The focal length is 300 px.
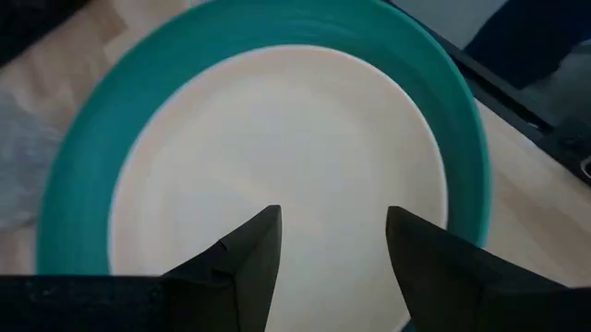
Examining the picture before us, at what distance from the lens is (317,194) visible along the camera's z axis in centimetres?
17.6

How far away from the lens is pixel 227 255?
0.220 ft

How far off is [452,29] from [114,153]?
24.4 cm

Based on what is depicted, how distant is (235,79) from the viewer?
213 mm

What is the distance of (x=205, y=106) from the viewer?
8.42 inches

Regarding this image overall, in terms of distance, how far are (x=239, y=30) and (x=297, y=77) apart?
0.177 ft

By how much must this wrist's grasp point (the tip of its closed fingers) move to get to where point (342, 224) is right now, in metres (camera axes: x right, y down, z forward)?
(0.014, 0.012, 0.057)

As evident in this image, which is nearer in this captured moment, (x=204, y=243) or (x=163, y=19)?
(x=204, y=243)

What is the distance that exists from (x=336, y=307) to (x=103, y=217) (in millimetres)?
159

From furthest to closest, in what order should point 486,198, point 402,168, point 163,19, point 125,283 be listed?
point 163,19, point 402,168, point 486,198, point 125,283

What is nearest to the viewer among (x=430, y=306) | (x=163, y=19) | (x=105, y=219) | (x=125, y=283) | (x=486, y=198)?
(x=125, y=283)

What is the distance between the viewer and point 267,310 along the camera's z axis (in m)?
0.088

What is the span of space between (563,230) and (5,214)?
338 mm

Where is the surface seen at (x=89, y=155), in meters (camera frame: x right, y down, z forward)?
(-0.138, -0.009, 0.195)

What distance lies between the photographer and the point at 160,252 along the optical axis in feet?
0.619

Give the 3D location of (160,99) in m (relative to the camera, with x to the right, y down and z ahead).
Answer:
(-0.100, -0.050, 0.216)

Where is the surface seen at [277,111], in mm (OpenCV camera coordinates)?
(-14, -38, 201)

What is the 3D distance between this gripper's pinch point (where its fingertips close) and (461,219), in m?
0.070

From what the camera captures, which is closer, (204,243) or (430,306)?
(430,306)

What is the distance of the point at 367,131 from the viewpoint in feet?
0.583

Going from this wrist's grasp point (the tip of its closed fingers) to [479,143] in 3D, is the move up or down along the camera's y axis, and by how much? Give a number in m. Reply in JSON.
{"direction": "up", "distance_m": 0.031}

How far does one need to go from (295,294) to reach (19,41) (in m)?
0.392

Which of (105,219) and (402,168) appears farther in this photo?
(105,219)

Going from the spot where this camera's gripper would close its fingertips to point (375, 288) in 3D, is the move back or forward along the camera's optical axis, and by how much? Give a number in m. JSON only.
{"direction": "forward", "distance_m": 0.042}

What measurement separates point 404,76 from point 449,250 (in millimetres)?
124

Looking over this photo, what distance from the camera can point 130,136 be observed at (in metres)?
0.210

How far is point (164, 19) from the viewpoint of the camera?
10.95 inches
